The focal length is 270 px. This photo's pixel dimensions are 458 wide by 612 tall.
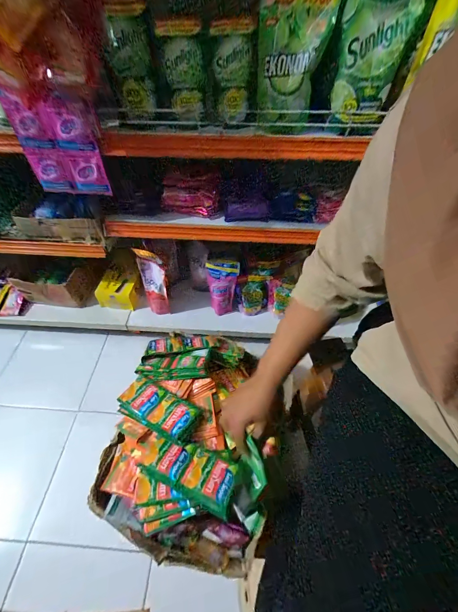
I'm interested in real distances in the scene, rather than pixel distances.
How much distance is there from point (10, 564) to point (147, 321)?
646 millimetres

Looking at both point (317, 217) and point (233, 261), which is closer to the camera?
point (317, 217)

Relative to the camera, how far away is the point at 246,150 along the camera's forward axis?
20.96 inches

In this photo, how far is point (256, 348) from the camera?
102.1 centimetres

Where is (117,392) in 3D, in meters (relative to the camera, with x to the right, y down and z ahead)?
(-0.360, 0.279, 0.868)

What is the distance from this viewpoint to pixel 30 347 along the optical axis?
97.1 cm

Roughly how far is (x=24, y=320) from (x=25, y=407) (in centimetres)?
27.7

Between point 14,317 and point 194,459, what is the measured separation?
0.801m

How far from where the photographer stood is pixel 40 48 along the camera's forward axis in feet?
1.123

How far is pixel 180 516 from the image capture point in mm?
446

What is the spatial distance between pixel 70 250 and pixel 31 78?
1.320ft

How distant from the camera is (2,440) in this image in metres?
0.793

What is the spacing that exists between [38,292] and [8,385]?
0.319m

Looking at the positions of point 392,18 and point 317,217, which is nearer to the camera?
point 392,18

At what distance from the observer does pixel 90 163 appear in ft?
1.819

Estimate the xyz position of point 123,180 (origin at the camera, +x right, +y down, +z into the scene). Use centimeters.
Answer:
(-24.5, -29.0, 62.5)

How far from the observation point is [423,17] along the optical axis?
0.415 metres

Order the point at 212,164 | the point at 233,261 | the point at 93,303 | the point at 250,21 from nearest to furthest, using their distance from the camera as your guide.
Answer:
the point at 250,21, the point at 212,164, the point at 233,261, the point at 93,303

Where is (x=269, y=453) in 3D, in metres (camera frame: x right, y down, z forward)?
(0.086, 0.310, 0.566)

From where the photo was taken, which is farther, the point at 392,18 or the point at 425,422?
the point at 392,18

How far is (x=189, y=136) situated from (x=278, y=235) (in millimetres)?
303

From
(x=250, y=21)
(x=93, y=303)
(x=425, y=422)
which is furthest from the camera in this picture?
(x=93, y=303)

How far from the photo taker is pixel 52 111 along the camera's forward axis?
1.538 ft
